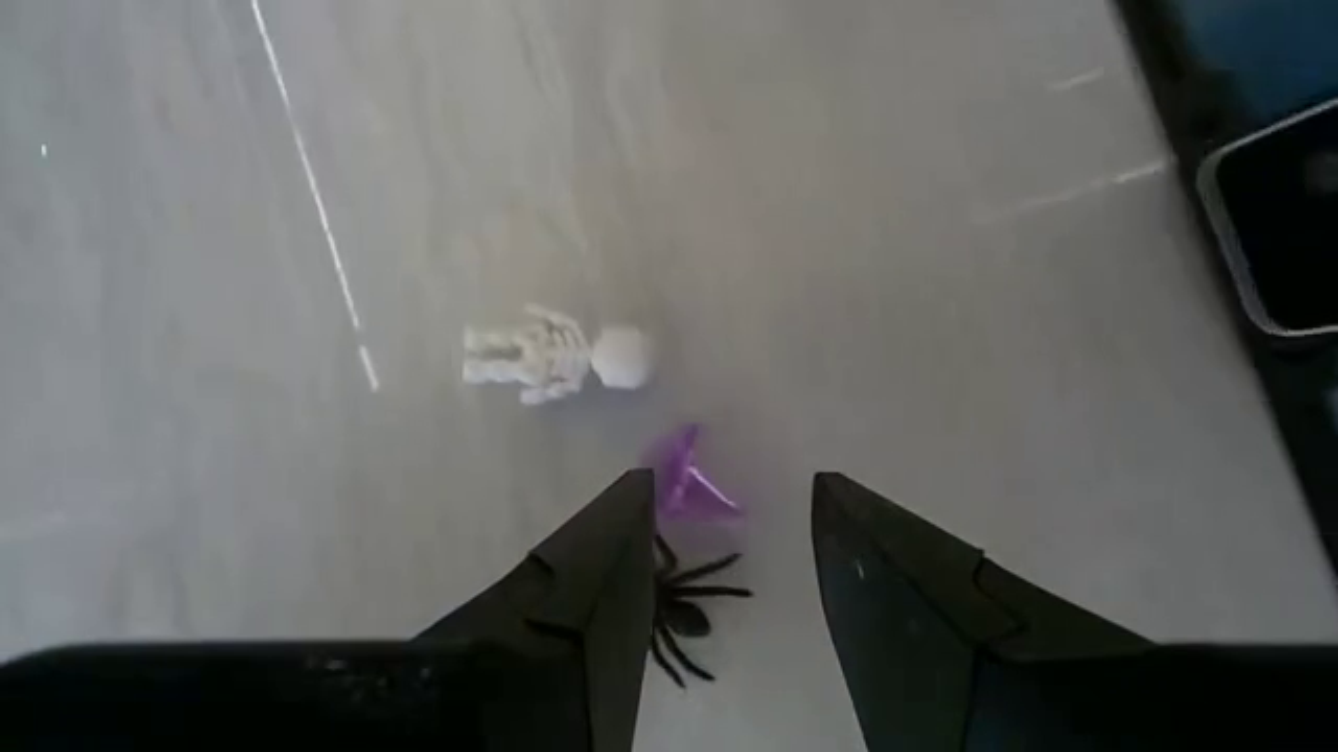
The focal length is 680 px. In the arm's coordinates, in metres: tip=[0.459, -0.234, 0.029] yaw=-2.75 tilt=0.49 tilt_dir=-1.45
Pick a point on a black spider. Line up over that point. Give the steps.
Black spider: at (684, 613)
Spot straight below the gripper: (710, 495)
Error right in the picture ≈ -0.005 m
Error up in the picture ≈ -0.023 m
Picture right, in the arm's axes = (cos(yaw), sin(yaw)) = (cos(-2.75), sin(-2.75)) = (-0.924, -0.382)
Picture up, in the arm's axes = (-sin(yaw), cos(yaw)) = (0.382, -0.924)
Move = error right × picture right + error up × picture up = -0.005 × (-0.924, -0.382) + (-0.023) × (0.382, -0.924) = (-0.004, 0.023) m
Goal = tip + move = (0.459, -0.234) + (-0.004, 0.023) = (0.455, -0.211) m
Distance to move = √((-0.004)² + 0.023²) = 0.023 m
Lined up already (within 0.02 m)? 0.023 ≥ 0.02, so no
